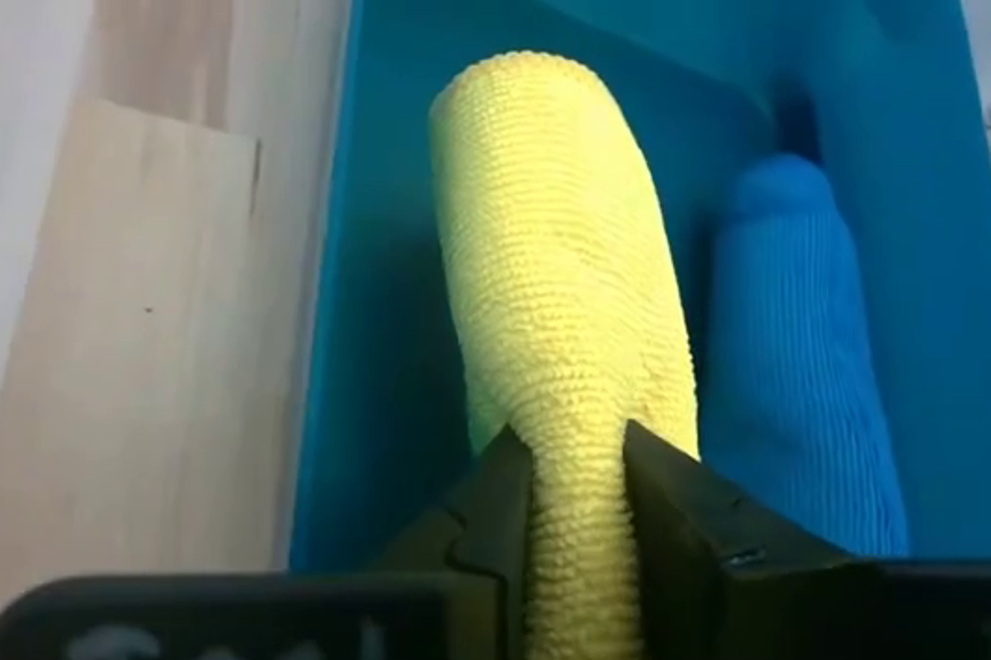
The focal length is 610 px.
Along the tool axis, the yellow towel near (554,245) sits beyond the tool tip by 6 mm.
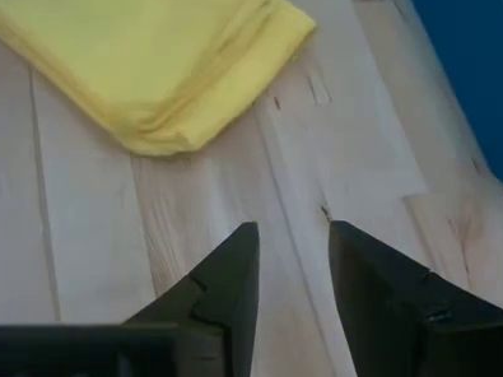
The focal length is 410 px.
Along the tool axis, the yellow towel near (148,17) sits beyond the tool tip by 161 mm.
